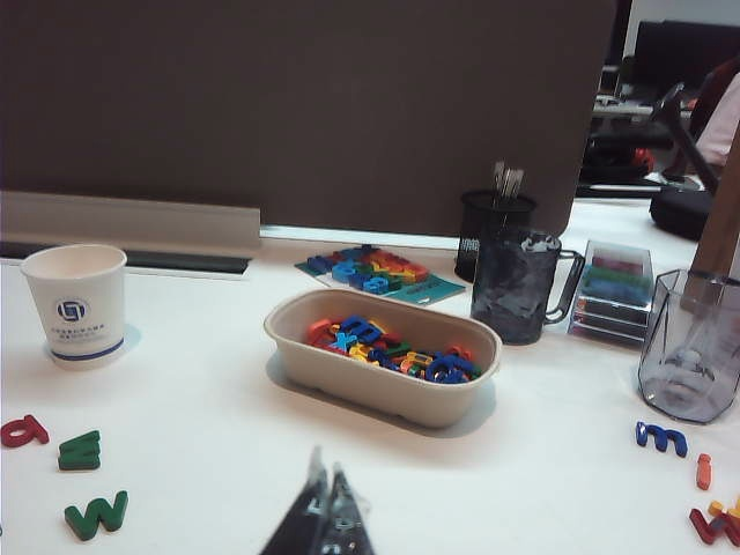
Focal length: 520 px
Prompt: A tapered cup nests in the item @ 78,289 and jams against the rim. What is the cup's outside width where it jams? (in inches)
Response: 2.6 inches

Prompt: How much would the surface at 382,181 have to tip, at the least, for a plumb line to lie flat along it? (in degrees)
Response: 3°

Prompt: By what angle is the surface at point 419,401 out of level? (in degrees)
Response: 74°

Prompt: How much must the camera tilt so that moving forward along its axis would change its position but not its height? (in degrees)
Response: 23°

